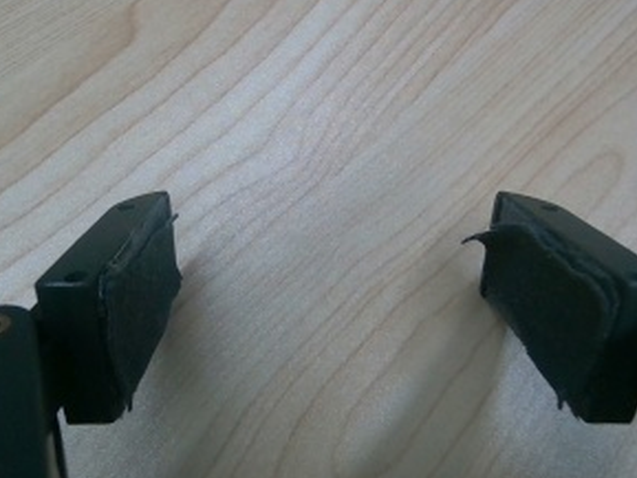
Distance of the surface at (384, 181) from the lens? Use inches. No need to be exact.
5

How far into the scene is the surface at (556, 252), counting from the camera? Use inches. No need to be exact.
3

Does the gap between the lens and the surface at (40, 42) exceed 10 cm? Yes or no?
yes

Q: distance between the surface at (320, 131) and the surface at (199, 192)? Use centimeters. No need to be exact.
4

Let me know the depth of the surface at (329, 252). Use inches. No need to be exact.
4

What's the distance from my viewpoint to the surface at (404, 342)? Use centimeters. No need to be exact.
10

